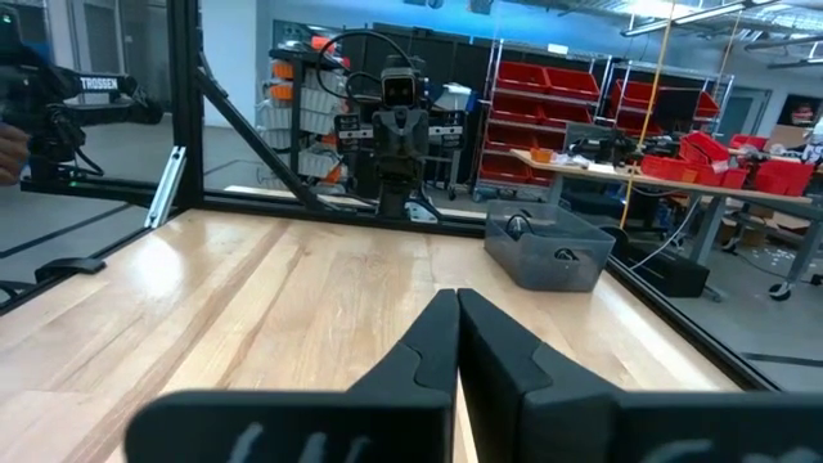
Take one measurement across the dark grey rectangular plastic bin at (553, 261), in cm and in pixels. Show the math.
True size ≈ 18.6 cm
Edges: (485, 242), (608, 253)
Apparent size = √((608 − 485)² + (253 − 242)²) = 123 px
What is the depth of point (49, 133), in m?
0.668
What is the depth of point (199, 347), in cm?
36.8
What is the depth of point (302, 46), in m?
2.349
